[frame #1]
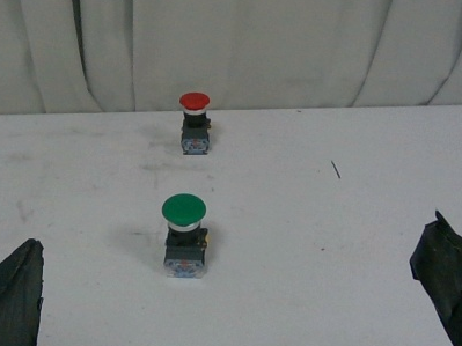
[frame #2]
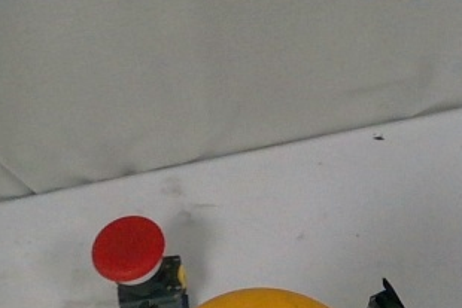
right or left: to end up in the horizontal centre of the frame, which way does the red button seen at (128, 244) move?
right

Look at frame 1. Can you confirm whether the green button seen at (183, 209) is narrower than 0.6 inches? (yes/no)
No.

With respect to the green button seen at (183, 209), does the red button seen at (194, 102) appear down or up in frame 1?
up

